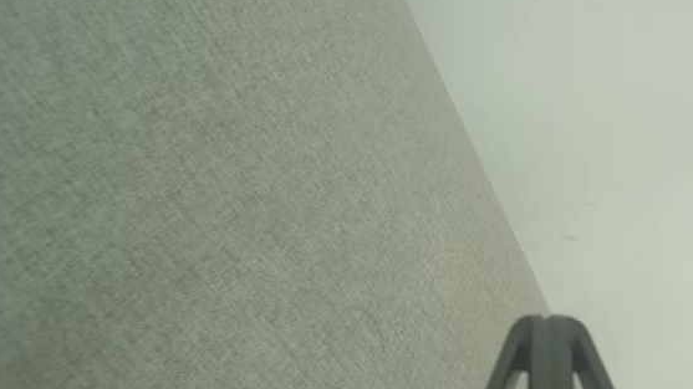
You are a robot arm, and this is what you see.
The 3D distance between the point at x=184, y=353 and the point at x=411, y=237 comes to 16.4cm.
Judging by eye, the point at x=411, y=237 is 32.5cm from the camera.
Given the point at x=186, y=323 and the point at x=569, y=127, the farther one from the lens is the point at x=569, y=127.
The camera's distance to the point at x=474, y=80 is greater than its distance to the point at x=57, y=220 by 44.4cm.
Going straight from the point at x=265, y=6 to the point at x=57, y=220 covers 14.7cm.
